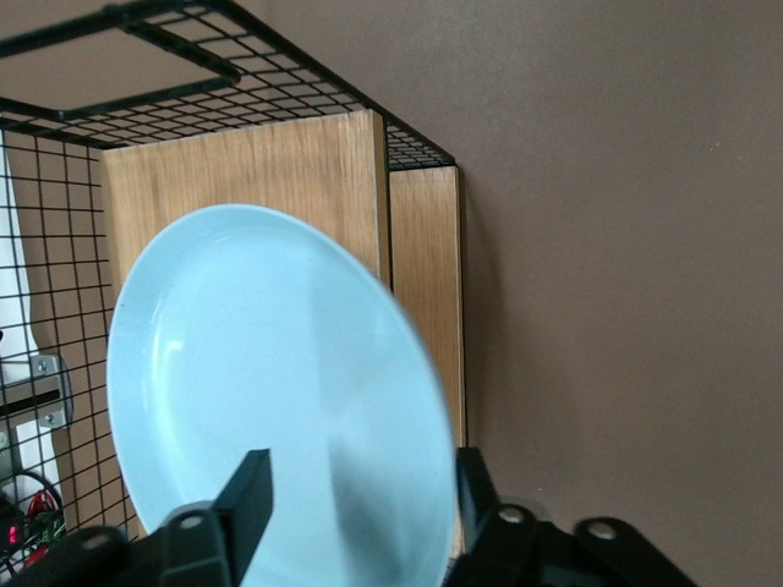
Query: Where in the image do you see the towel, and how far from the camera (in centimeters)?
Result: I don't see any towel in this image.
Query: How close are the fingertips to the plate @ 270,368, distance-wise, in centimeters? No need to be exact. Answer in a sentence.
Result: Measured from the fingertips, the plate @ 270,368 is 6 cm away.
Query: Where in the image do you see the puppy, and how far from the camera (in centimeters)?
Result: No puppy in view, so I can't say.
